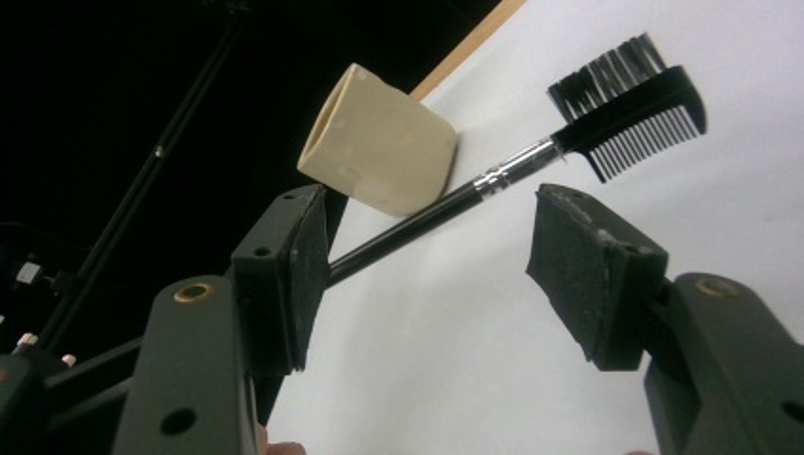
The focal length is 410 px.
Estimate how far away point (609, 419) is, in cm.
14.6
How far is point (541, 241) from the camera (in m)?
0.111
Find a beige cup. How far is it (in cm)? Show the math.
Position in the image: (378, 154)
Edges: (356, 197), (411, 97)
Apparent span = sqrt((411 - 356)^2 + (197 - 97)^2) = 114 px
Real span: about 9.3 cm
Distance = focal length * real span / apparent span = 410 * 9.3 / 114 = 33.4 cm
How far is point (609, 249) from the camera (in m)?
0.077
